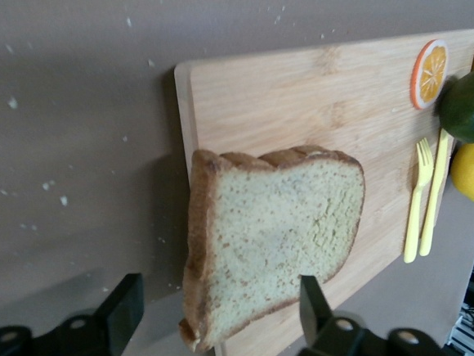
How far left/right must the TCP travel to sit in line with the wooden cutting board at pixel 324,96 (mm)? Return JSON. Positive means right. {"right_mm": 63}
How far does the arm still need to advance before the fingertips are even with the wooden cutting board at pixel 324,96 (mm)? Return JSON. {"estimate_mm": 52}
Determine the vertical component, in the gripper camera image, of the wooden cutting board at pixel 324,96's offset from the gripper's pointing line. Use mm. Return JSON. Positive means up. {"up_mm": 103}
